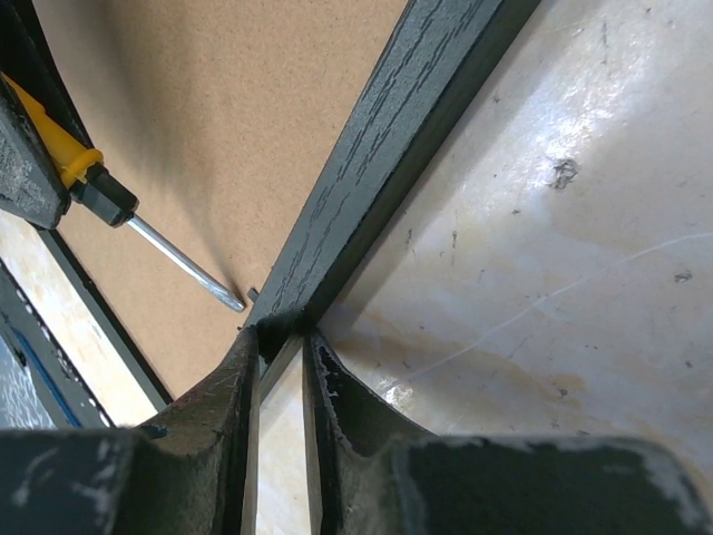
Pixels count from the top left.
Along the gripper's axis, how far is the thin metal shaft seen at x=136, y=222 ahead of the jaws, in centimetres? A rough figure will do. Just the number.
4

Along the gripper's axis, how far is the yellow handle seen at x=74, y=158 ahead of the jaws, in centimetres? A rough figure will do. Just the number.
4

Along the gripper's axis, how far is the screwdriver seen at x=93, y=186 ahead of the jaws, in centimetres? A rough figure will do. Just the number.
3

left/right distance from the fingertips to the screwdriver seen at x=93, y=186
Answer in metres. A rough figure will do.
0.06 left

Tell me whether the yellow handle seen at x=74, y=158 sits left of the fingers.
yep

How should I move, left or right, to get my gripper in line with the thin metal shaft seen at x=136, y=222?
left

